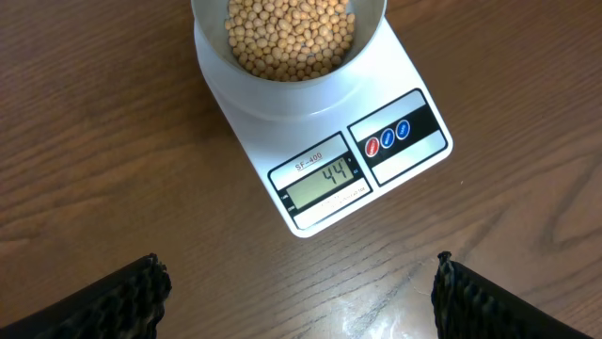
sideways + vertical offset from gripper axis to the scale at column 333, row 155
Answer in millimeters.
Move the gripper 24 mm right and 25 mm down.
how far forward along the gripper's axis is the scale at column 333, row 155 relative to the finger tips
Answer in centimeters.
Close to 15.2 cm.
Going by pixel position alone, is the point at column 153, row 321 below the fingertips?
Yes.
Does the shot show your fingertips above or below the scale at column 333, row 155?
In the shot, the fingertips are below the scale at column 333, row 155.
